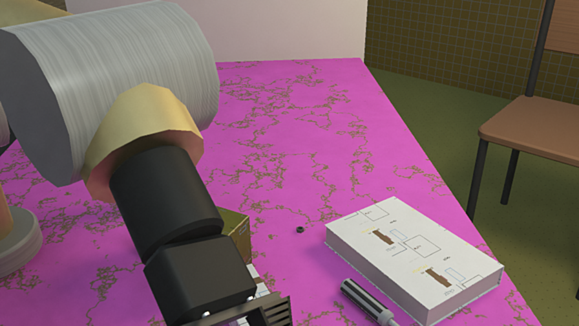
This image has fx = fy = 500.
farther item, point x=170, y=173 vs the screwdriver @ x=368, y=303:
screwdriver @ x=368, y=303
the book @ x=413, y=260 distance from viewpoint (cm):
59.7
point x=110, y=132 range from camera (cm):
29.3
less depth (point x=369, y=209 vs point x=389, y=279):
point x=389, y=279
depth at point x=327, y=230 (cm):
66.3
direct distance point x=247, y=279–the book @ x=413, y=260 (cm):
34.7
